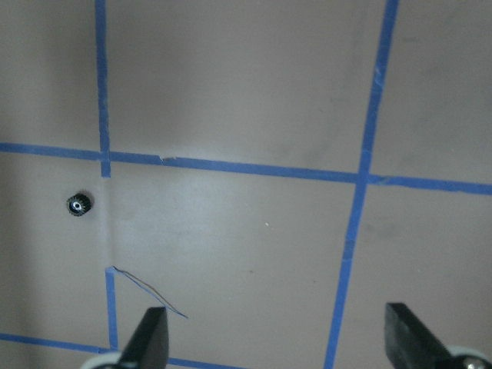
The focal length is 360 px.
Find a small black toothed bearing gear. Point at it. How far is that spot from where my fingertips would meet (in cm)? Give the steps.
Where the fingertips would meet: pixel (273, 313), depth ≈ 16.0 cm
Small black toothed bearing gear: pixel (79, 203), depth ≈ 35.7 cm
Forward = object depth - fingertip depth = 35.7 - 16.0 = 19.7 cm
Right of the fingertips ≈ -18.0 cm
Down from the fingertips ≈ -3.9 cm
Distance = √(forward² + right² + down²) = √(19.7² + (-18.0)² + (-3.9)²) = 27.0 cm
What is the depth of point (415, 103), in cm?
30.2
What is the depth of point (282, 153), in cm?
32.8
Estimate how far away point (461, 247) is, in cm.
33.4
